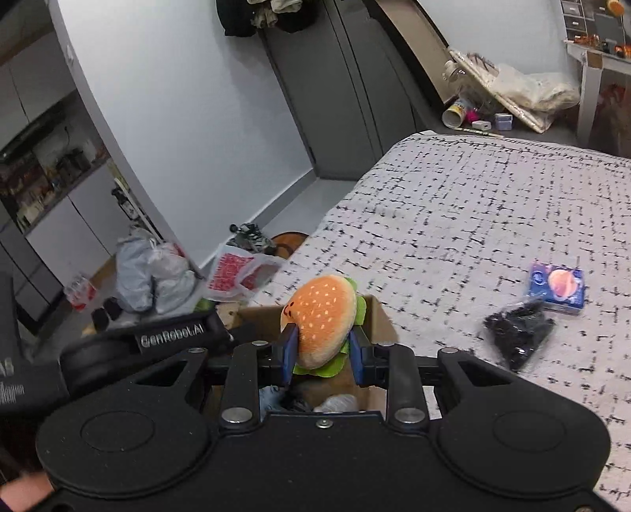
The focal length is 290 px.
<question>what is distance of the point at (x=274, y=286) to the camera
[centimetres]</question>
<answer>43.6 cm.</answer>
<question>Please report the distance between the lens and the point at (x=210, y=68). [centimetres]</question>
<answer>108.8 cm.</answer>
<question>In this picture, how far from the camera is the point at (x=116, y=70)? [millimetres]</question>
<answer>772 mm.</answer>
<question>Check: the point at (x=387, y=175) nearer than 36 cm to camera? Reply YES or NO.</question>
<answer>NO.</answer>
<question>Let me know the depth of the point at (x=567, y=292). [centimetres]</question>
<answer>23.2 cm.</answer>
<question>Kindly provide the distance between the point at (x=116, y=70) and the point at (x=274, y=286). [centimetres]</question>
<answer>115.1 cm.</answer>
